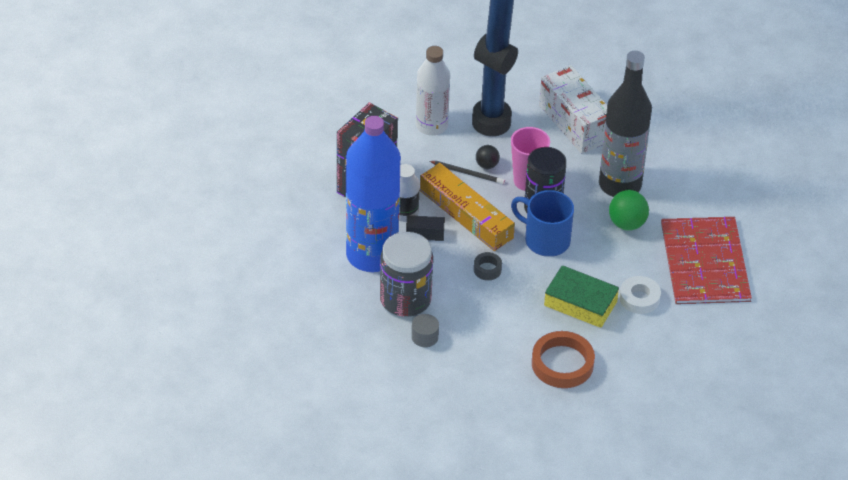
The actual distance between the box at <574, 108> and the block at <426, 226> is close to 0.36 metres.
The camera depth at the point at <373, 187> is 4.10 metres.
The distance from the camera to the box at <574, 108> is 4.43 metres.
Relative to the camera, the block at <426, 226> sits at a depth of 4.28 metres.
